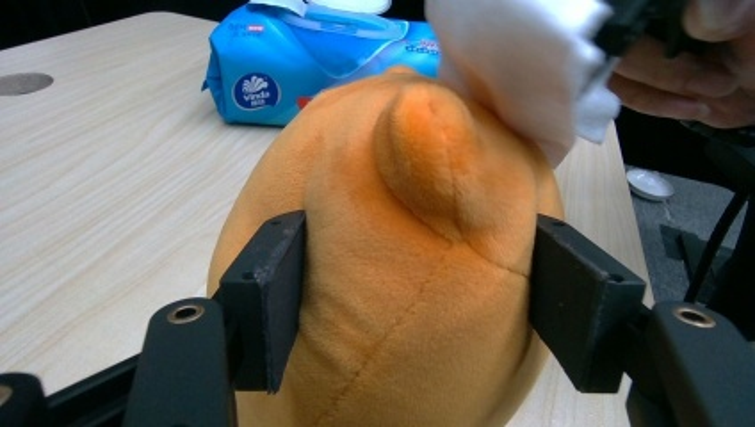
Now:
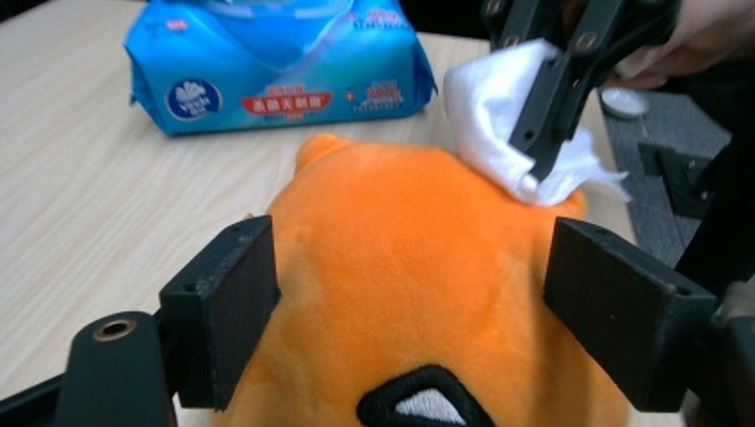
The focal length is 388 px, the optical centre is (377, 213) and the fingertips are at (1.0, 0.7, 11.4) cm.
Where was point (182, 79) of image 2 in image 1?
[251, 73]
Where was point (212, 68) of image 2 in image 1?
[279, 67]
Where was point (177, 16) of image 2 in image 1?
[256, 22]
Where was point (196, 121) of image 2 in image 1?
[254, 112]
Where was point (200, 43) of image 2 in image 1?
[272, 45]
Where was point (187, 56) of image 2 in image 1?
[260, 54]
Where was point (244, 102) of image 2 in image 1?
[299, 100]
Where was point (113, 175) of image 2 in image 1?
[172, 147]
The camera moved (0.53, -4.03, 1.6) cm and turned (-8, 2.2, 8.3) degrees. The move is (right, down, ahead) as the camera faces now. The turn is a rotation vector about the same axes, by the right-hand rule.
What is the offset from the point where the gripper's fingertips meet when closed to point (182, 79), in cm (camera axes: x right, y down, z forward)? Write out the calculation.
Same point in image 1: (251, 73)
Lens distortion: small
Without the rotation = (251, 73) rotated by (8, -2.2, -8.3) degrees = (202, 29)
Parallax in y = 29 − 79 = -50 px
Pixels from centre = 29 − 213 = -184 px
Depth = (focal length × move down − pixels from centre × move ahead) / parallax = (388 × (-4.03) − (-184) × 1.6) / (-50) = (-1563.64 − (-294.4)) / (-50) = -1269.24 / (-50) = 25.4 cm
Right of the camera ≈ -12.9 cm
Down from the camera ≈ -8.9 cm
Offset = (right, down, depth) − fingertips = (-12.9, -8.9, 25.4) − (1.0, 0.7, 11.4) = (-13.9, -9.6, 14.0) cm
Is that point where the fingertips would close? no
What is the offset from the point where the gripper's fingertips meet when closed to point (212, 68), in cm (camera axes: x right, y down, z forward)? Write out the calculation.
Same point in image 1: (279, 67)
Lens distortion: small
Without the rotation = (279, 67) rotated by (8, -2.2, -8.3) degrees = (230, 18)
Parallax in y = 18 − 68 = -50 px
Pixels from centre = 18 − 213 = -195 px
Depth = (focal length × move down − pixels from centre × move ahead) / parallax = (388 × (-4.03) − (-195) × 1.6) / (-50) = (-1563.64 − (-312)) / (-50) = -1251.64 / (-50) = 25.0 cm
Right of the camera ≈ -10.7 cm
Down from the camera ≈ -9.5 cm
Offset = (right, down, depth) − fingertips = (-10.7, -9.5, 25.0) − (1.0, 0.7, 11.4) = (-11.7, -10.2, 13.6) cm
Is that point where the fingertips would close? no
